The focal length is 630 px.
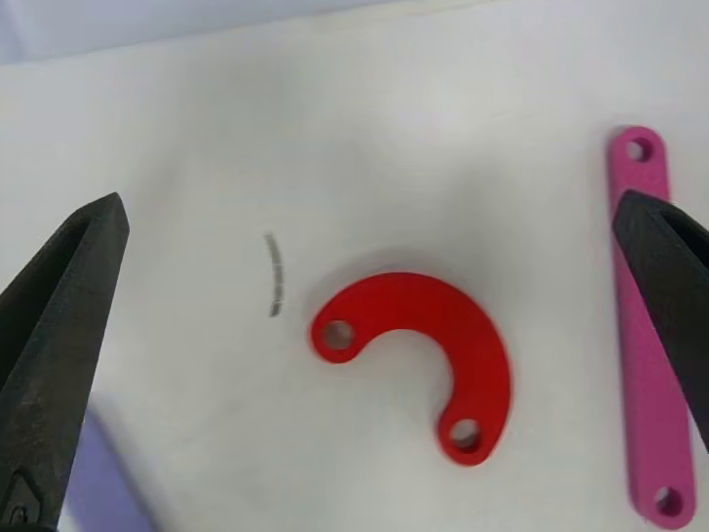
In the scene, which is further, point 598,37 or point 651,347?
point 598,37

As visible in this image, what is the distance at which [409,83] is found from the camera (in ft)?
0.713

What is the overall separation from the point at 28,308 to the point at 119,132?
0.133m

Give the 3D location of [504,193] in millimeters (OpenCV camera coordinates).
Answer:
(50, -25, 213)

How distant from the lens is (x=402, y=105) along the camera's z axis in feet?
0.707

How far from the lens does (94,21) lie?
8.02 inches

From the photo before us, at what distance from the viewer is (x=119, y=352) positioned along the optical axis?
0.197 meters

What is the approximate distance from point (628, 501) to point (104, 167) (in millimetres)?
201

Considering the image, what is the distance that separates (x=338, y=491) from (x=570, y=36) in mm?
174

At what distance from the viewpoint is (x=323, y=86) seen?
21.5 cm

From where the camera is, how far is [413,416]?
7.95 inches

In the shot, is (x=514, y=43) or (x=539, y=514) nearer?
(x=539, y=514)

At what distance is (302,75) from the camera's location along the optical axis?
0.707 ft

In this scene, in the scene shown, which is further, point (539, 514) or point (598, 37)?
point (598, 37)

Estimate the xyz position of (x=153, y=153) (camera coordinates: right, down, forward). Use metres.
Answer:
(-0.068, -0.038, 0.207)

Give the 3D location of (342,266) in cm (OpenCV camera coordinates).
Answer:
(-0.4, 0.0, 20.6)

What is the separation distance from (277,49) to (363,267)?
3.25 inches

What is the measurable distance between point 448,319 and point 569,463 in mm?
60

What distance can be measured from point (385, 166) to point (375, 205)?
0.55 inches

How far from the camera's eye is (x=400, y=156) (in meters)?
0.212

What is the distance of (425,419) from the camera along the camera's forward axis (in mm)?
202
